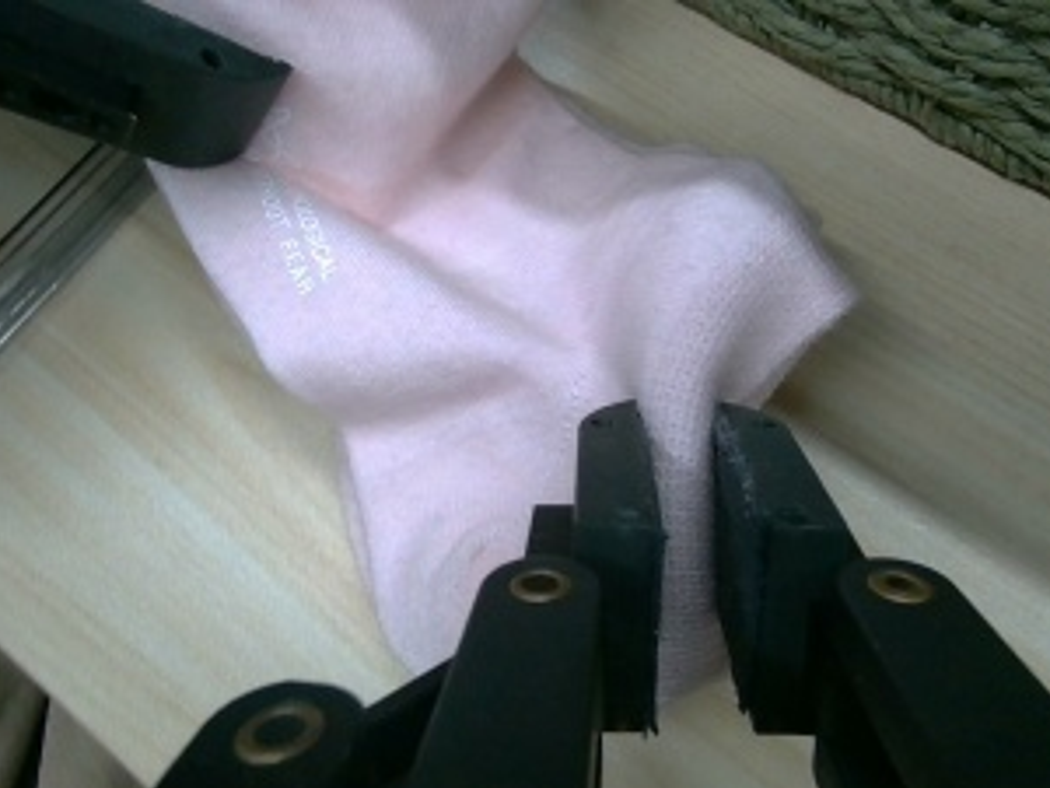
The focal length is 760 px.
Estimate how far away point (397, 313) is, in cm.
9.8
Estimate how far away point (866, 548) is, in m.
0.13
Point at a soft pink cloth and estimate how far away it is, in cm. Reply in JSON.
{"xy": [491, 271], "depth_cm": 10.9}
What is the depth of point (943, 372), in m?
0.13
